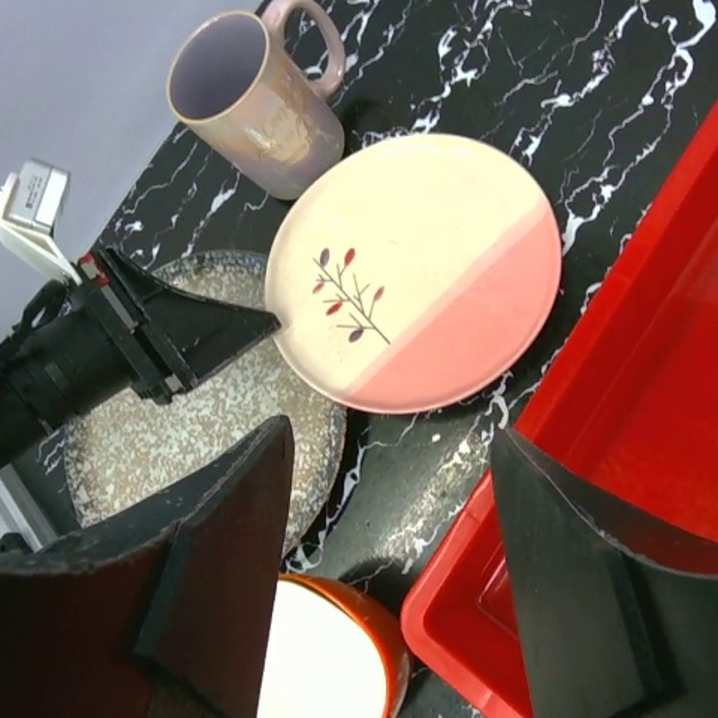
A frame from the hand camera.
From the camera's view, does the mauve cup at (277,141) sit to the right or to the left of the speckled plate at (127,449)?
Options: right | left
right
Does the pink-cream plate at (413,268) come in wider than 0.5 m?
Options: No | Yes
No
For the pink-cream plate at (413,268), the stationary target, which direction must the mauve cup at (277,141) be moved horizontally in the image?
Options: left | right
right
